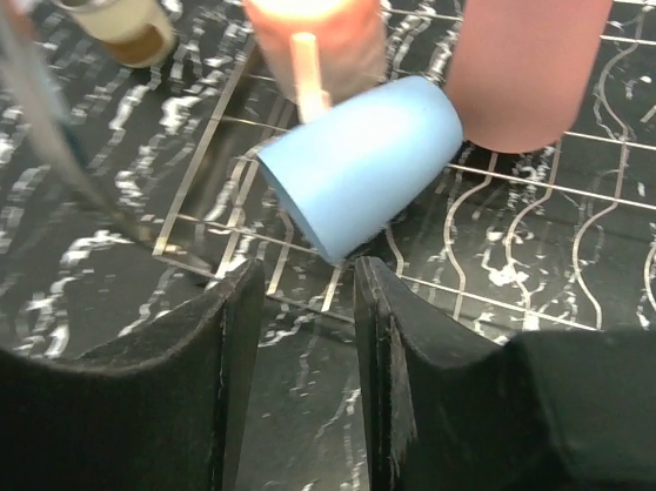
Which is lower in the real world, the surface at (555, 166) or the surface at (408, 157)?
The surface at (555, 166) is lower.
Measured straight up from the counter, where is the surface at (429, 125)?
Its height is 105 millimeters.
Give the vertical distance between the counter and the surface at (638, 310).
Its height is 0 millimeters.
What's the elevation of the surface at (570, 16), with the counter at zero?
It's 156 millimeters up.
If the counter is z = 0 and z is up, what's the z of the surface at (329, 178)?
Its height is 126 millimeters.
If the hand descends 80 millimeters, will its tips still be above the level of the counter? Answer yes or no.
yes
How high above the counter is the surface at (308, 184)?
It's 129 millimeters up.
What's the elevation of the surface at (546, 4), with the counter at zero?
Its height is 164 millimeters.
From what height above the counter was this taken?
The camera is at 328 millimeters.
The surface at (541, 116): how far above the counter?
Its height is 84 millimeters.
